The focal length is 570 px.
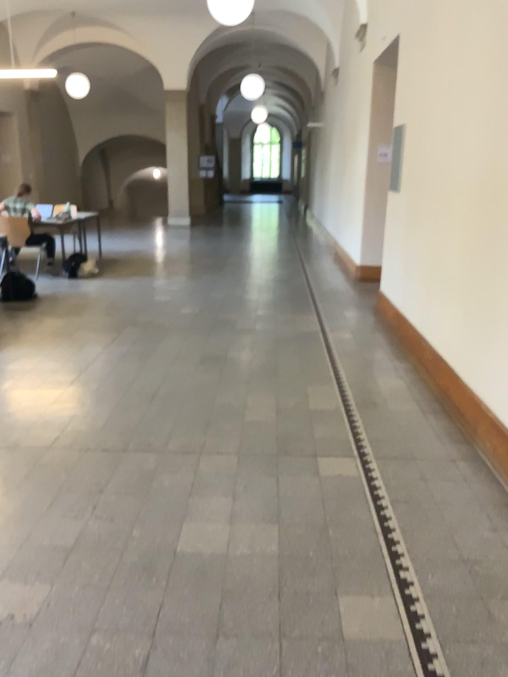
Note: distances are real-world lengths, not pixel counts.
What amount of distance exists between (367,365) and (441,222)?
3.87ft

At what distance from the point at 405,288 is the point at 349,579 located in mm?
3323

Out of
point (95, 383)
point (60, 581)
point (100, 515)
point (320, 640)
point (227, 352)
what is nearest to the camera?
point (320, 640)

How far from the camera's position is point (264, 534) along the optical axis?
2.32 metres

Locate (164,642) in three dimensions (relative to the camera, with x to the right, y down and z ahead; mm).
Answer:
(-277, 972, 1773)

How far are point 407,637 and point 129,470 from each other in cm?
151

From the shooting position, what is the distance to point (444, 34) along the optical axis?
4004 mm

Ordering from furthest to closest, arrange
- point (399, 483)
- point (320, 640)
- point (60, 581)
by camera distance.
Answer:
point (399, 483), point (60, 581), point (320, 640)

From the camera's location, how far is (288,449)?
9.96 feet

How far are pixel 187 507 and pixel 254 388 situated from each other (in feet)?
4.80

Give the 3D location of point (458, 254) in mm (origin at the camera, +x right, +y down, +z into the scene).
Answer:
(1294, -488, 3594)

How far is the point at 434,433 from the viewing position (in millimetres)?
3221

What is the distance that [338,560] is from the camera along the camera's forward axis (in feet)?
7.10

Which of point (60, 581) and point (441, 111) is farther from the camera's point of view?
point (441, 111)

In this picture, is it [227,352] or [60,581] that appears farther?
[227,352]

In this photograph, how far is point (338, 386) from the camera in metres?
3.94

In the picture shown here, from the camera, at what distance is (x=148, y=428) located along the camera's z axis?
10.7ft

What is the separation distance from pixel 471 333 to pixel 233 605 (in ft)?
6.99

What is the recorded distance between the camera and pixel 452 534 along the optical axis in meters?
2.33

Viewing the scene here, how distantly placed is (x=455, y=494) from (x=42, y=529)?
1816mm

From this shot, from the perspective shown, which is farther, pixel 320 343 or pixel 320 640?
pixel 320 343

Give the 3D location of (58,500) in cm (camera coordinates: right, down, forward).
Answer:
(-87, 75, 254)

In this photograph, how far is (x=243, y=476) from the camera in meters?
2.77
